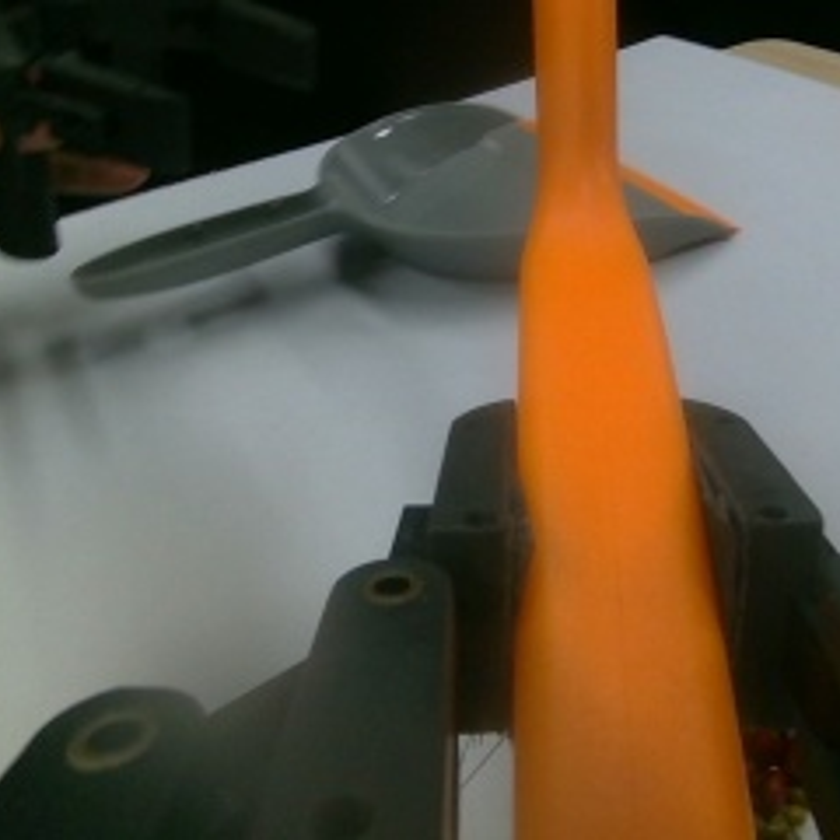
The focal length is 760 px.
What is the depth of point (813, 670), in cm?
7.0
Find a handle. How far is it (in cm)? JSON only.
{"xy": [211, 246], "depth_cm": 29.4}
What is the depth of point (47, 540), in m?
0.236
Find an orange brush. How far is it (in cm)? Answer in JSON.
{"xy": [631, 771], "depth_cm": 6.4}
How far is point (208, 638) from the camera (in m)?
0.201
